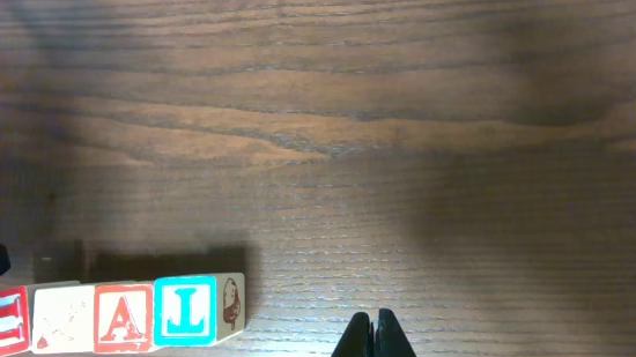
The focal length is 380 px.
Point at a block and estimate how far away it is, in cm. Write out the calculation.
Pixel: (199, 299)
Edges: (199, 275), (199, 346)
Span in the image = 346 - 275 = 71 px
Real span ≈ 3.0 cm
Distance = focal length × real span / span in the image = 380 × 3.0 / 71 = 16.1 cm
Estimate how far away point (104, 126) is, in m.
0.215
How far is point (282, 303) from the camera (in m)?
0.190
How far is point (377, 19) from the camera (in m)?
0.205
